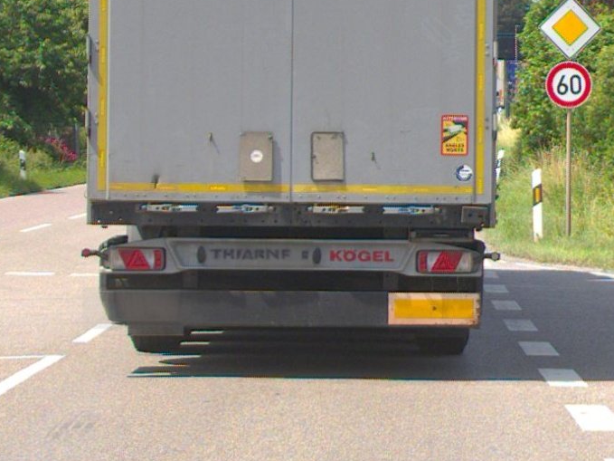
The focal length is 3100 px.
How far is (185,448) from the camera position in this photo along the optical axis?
1512 centimetres

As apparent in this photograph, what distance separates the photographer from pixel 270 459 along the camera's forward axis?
48.3 ft

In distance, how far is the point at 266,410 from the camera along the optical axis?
17.3 m

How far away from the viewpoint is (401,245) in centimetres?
2244

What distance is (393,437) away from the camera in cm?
1580

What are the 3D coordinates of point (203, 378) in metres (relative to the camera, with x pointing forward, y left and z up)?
(19.42, 0.65, -0.92)

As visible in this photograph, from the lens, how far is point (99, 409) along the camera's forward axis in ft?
56.6

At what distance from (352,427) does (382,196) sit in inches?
107

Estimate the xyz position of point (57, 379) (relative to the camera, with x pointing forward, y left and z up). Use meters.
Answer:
(19.28, 1.54, -0.91)

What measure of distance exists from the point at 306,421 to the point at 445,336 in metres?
4.39

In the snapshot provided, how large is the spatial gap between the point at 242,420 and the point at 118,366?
3557 mm

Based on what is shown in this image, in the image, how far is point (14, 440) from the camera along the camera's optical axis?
15.5 metres

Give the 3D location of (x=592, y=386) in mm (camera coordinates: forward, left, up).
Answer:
(19233, -1776, -962)

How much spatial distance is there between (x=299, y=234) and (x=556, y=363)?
2.21 meters

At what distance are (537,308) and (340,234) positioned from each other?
637cm

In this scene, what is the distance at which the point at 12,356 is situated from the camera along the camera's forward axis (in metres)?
21.1

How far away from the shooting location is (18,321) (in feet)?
83.2
